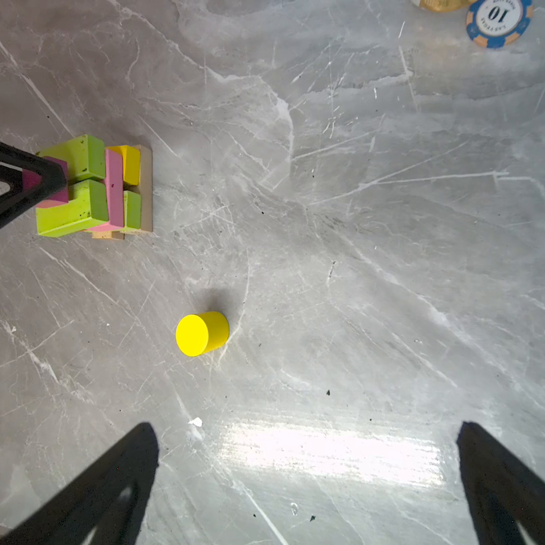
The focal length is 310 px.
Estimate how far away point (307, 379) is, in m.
0.239
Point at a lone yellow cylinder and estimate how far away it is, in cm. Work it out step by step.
Position in the image: (200, 334)
Endpoints: (175, 338), (229, 329)
Apparent span = sqrt((229 - 175)**2 + (338 - 329)**2) = 55 px
Real span ~ 4.2 cm
Depth = focal length * real span / apparent span = 310 * 4.2 / 55 = 23.7 cm
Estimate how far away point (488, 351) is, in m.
0.204
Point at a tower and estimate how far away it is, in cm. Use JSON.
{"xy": [95, 189], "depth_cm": 24.1}
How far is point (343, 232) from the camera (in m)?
0.237
